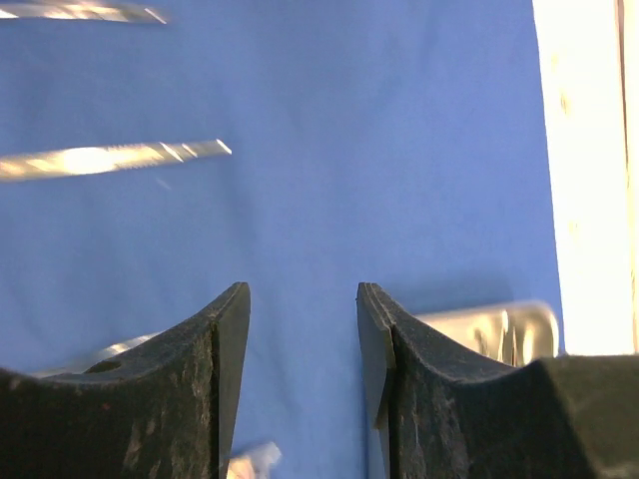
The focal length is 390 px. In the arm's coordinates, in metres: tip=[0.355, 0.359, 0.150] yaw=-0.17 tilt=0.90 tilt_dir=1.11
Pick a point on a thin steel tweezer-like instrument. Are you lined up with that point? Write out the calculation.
Thin steel tweezer-like instrument: pixel (92, 160)
Spot straight below the gripper: (245, 264)
Error right in the picture ≈ -0.089 m
Error up in the picture ≈ 0.064 m
Picture right, in the arm's axes = (cos(yaw), sin(yaw)) = (cos(-0.17), sin(-0.17)) = (0.986, -0.169)
Picture up, in the arm's axes = (-sin(yaw), cos(yaw)) = (0.169, 0.986)
Move = error right × picture right + error up × picture up = -0.089 × (0.986, -0.169) + 0.064 × (0.169, 0.986) = (-0.077, 0.078) m
Goal = tip + move = (0.355, 0.359) + (-0.077, 0.078) = (0.278, 0.437) m
Length of the move = √((-0.077)² + 0.078²) = 0.110 m
Lined up (within 0.02 m)? 0.110 ≥ 0.02, so no
